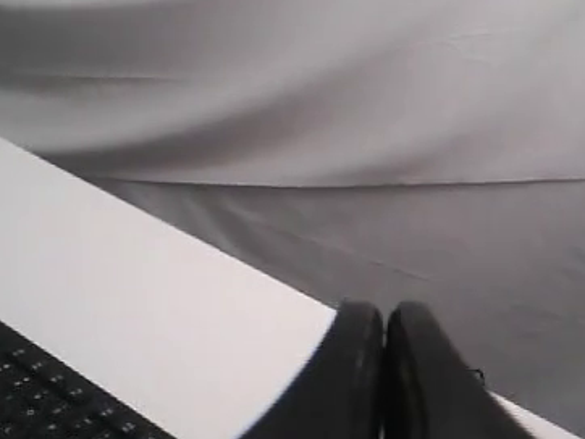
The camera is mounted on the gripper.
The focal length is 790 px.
> Which is at less depth: the spot at pixel 185,150 or the spot at pixel 490,76? Reply in plain English.
Of the spot at pixel 185,150 and the spot at pixel 490,76, the camera is closer to the spot at pixel 490,76.
> in the picture how much farther away the spot at pixel 317,218 is than the spot at pixel 79,259
Report lengths in m. Reply in plain English.
Relative to the camera, the spot at pixel 317,218 is deeper than the spot at pixel 79,259 by 0.7 m.
> camera to the spot at pixel 467,207 distance pls
Report lengths in m. Reply in plain English.
In camera coordinates, the spot at pixel 467,207 has a depth of 1.3 m.
